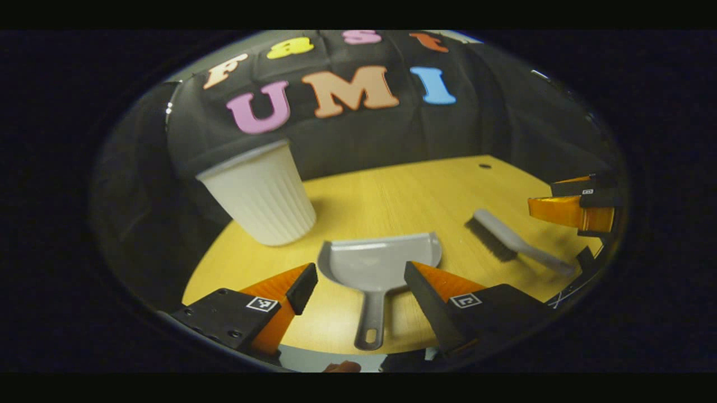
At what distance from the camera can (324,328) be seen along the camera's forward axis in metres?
0.182

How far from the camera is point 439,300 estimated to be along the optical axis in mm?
78

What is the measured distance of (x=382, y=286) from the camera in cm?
22.8

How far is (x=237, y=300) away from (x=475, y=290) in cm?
13.9

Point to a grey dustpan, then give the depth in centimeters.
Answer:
[380, 260], 27.6 centimeters

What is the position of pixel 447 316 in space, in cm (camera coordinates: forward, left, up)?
(5.9, -4.2, -6.1)

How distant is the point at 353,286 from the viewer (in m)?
0.237

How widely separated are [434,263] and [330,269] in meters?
0.168

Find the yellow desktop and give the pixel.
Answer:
[403, 190]

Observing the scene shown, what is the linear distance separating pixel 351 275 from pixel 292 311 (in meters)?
0.180

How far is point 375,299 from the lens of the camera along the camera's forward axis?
19.5 centimetres

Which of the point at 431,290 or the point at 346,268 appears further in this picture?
the point at 346,268

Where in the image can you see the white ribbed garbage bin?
(260, 192)

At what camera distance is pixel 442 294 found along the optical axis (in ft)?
0.273

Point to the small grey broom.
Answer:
(512,240)

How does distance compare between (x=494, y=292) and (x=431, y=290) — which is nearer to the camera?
(x=494, y=292)

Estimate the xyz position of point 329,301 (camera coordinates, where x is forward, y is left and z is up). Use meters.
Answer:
(0.225, 0.043, -0.167)

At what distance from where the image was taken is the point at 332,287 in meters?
0.249

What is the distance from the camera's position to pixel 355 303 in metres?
0.216

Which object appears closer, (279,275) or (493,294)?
(493,294)

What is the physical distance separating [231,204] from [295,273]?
248mm
